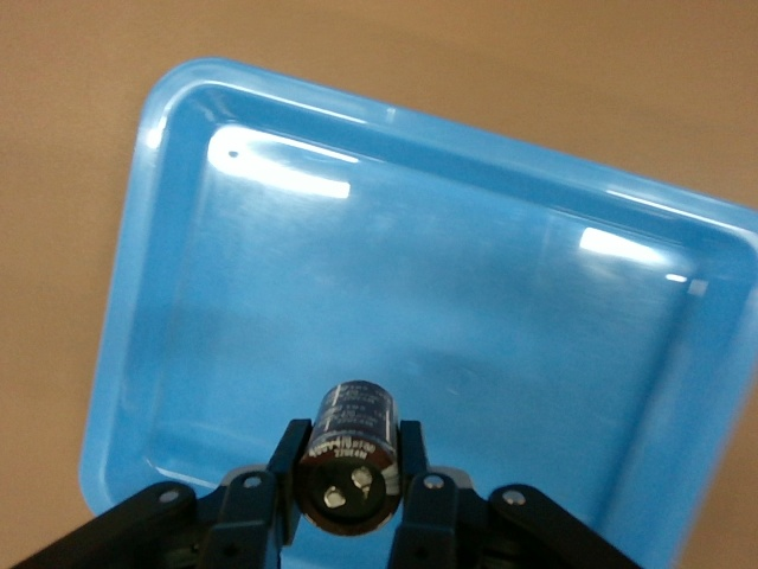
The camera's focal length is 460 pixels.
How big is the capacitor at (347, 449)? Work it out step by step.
Actual size ~ 4.9 cm
Edges: (347, 382), (347, 535)
Apparent size = 535 - 382 = 153 px
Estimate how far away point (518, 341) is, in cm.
26.7
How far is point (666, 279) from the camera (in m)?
0.260
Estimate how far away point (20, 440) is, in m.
0.282
